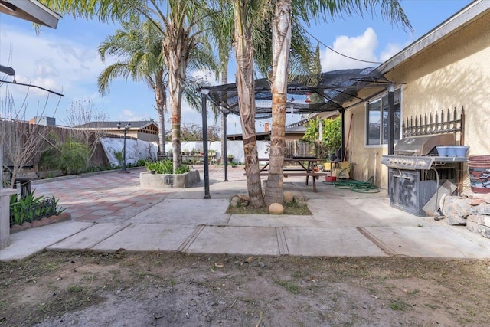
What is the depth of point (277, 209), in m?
4.852
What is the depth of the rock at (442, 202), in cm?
443.0
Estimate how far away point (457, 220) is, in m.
4.027
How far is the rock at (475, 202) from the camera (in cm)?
380.9
